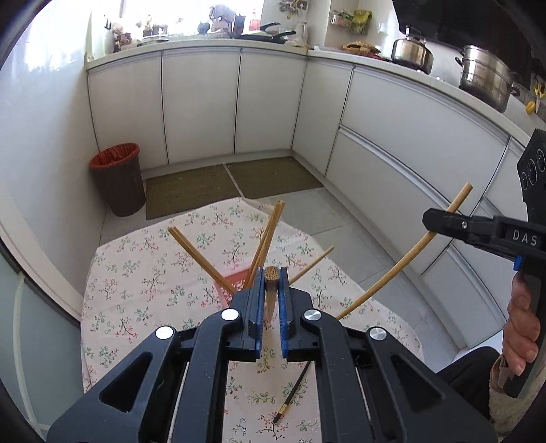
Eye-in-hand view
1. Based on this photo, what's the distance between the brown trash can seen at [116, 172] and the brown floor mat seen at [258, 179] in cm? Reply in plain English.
The distance is about 77.7cm.
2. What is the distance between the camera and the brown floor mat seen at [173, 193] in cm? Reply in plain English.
It's about 102.4cm away.
